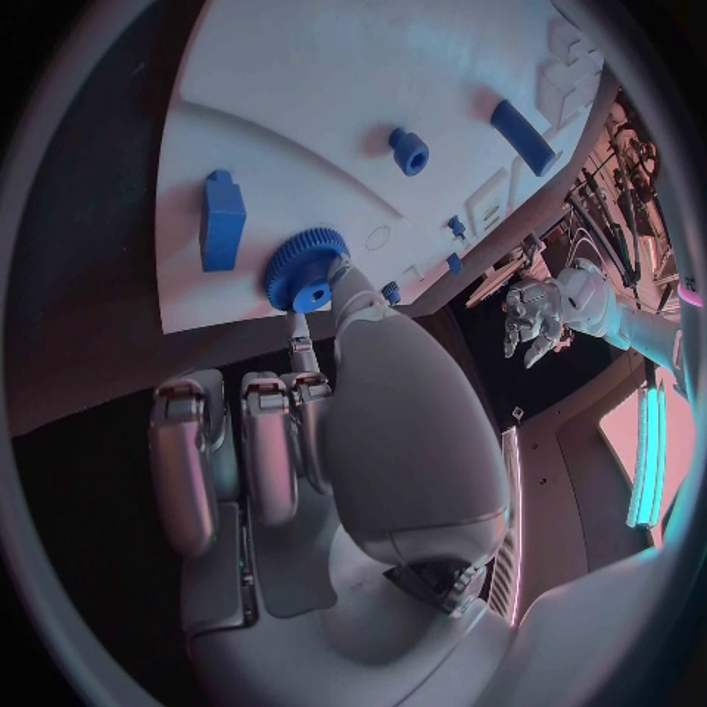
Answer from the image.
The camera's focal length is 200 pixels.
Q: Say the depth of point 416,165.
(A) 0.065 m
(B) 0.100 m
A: A
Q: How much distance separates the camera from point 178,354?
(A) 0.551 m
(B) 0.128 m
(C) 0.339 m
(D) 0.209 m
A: B
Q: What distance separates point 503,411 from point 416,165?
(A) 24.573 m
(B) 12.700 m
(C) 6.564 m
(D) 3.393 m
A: D
